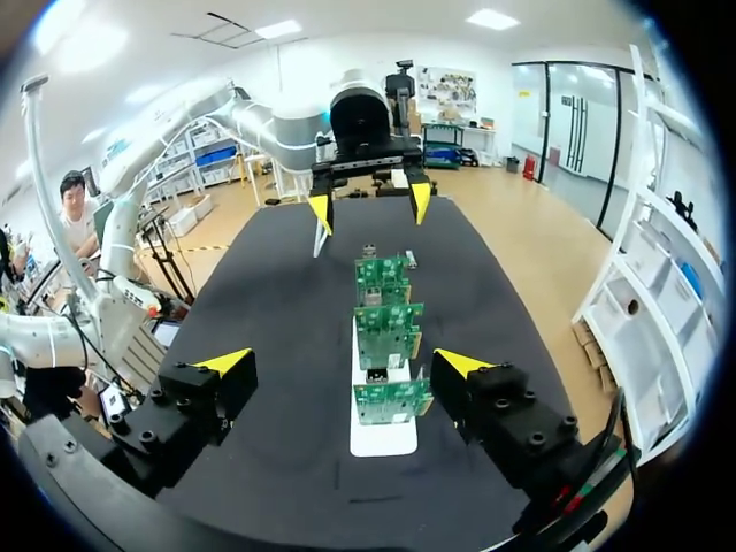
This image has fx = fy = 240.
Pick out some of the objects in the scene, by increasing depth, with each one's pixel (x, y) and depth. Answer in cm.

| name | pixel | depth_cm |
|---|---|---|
| green circuit board | [393, 401] | 18.2 |
| green circuit board | [388, 336] | 24.7 |
| green circuit board | [378, 281] | 29.6 |
| white storage bin | [185, 219] | 244.0 |
| white storage bin | [204, 206] | 276.0 |
| red fire extinguisher | [530, 161] | 313.3 |
| black trash can | [512, 163] | 345.5 |
| blue storage bin | [211, 158] | 350.1 |

